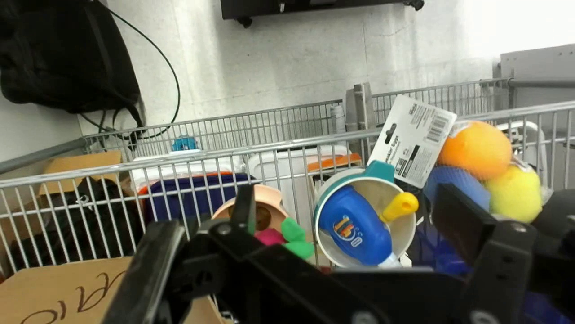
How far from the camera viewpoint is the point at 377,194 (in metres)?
0.415

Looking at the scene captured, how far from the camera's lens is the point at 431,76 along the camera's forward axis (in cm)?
113.0

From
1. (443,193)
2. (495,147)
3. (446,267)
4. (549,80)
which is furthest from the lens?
(549,80)

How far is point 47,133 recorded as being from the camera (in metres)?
0.952

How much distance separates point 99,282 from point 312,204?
0.959 ft

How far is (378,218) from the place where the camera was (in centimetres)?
40.5

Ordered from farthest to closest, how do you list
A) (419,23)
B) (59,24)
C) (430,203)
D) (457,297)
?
(419,23), (59,24), (430,203), (457,297)

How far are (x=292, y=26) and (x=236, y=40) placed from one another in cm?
19.1

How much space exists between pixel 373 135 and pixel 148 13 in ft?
3.154

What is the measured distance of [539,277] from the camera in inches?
4.50

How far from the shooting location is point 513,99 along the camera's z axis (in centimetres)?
100.6

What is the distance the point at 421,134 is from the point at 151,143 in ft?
3.156

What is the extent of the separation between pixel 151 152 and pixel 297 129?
0.513 meters

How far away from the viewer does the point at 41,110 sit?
0.945 metres

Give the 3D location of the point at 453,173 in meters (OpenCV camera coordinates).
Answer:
(0.204, 0.013, 0.403)

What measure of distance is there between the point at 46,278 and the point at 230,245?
0.468m

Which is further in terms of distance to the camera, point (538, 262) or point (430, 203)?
point (430, 203)

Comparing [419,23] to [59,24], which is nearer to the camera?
[59,24]

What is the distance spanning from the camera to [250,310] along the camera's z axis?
10.2cm

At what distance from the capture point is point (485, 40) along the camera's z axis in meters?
1.104

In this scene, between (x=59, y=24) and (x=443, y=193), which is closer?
(x=443, y=193)

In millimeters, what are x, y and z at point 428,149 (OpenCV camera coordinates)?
(180, -16, 418)

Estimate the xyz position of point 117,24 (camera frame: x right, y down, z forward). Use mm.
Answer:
(-559, -451, 1086)
